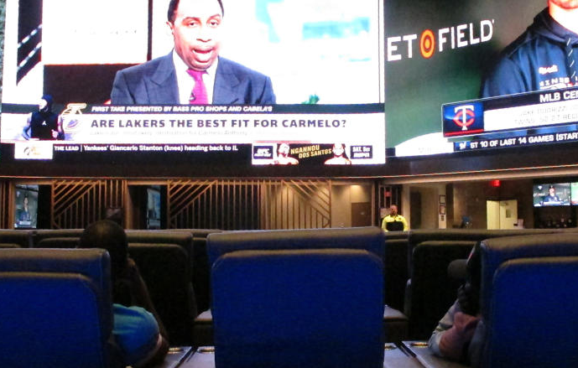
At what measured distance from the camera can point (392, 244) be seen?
3347 mm

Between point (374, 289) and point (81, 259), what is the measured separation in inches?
29.5

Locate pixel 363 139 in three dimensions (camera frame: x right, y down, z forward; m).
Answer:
(1.29, -0.77, 10.59)

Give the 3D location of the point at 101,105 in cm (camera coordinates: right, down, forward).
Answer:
(-319, -135, 1071)

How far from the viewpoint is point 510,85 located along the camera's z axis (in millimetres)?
9741

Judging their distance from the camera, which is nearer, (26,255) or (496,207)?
(26,255)

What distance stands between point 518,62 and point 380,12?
2646 millimetres

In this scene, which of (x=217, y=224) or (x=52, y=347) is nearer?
(x=52, y=347)

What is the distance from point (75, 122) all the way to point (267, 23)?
376 cm

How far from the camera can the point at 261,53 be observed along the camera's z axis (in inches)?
435

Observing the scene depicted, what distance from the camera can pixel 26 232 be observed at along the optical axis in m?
3.22

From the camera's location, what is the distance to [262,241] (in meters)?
1.62

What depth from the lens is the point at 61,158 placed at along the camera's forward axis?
10656 mm

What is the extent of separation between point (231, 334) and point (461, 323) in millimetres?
682

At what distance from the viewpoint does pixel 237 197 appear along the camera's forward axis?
11065 mm

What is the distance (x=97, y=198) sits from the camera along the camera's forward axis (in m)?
10.9

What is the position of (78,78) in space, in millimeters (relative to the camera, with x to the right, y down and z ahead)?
(-3627, -1829, 10836)

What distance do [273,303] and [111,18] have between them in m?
10.3

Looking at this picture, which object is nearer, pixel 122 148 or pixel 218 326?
pixel 218 326

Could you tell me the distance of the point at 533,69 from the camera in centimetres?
954

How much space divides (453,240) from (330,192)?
26.8 ft
